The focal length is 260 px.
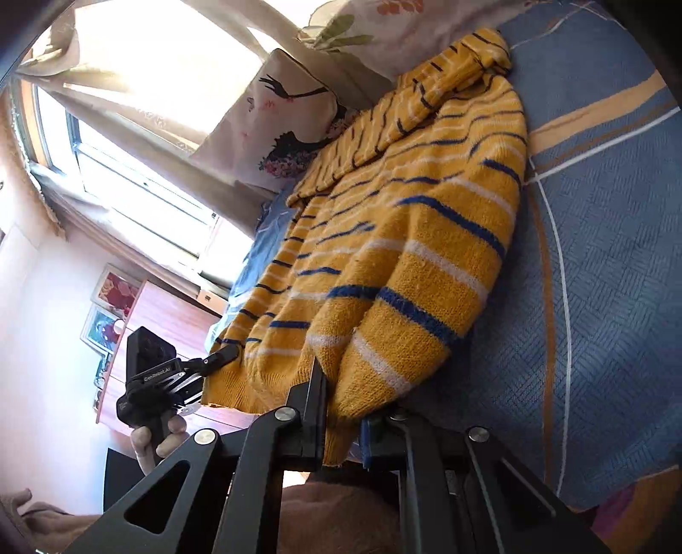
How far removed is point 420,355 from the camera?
3.42 inches

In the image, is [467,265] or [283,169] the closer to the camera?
[467,265]

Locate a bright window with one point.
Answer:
[141, 179]

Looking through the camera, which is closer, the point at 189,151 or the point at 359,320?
the point at 359,320

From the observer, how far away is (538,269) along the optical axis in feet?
0.296

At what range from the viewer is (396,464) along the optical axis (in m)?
0.067

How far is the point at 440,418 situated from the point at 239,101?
595mm

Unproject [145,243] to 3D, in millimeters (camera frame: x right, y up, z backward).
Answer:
(-1221, 317, -1333)

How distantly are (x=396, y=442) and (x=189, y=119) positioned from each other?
828mm

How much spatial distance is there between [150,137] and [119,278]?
5.661ft

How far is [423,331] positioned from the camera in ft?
0.291

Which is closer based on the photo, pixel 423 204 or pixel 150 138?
pixel 423 204

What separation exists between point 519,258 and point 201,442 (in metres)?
0.148

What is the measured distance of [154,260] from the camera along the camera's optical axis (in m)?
1.365

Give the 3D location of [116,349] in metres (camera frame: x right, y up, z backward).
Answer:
(-1.502, -0.385, -1.283)

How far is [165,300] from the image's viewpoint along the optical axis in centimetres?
163.4

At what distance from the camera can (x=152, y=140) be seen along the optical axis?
596 millimetres

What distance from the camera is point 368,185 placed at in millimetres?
257
